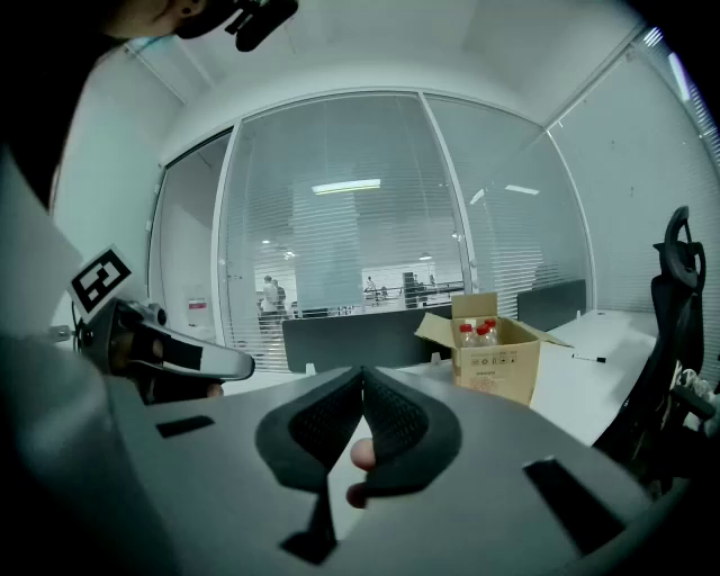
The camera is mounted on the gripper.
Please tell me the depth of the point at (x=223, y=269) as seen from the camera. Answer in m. Approximately 0.756 m.
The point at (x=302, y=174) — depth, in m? Maybe 0.771 m.
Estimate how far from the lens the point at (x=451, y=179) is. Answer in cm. Close to 72.1 cm.
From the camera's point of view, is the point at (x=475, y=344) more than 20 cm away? Yes
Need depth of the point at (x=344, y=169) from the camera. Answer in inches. Looks like 30.2 in.
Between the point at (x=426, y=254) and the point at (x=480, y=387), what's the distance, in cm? They're about 58.2 cm apart.
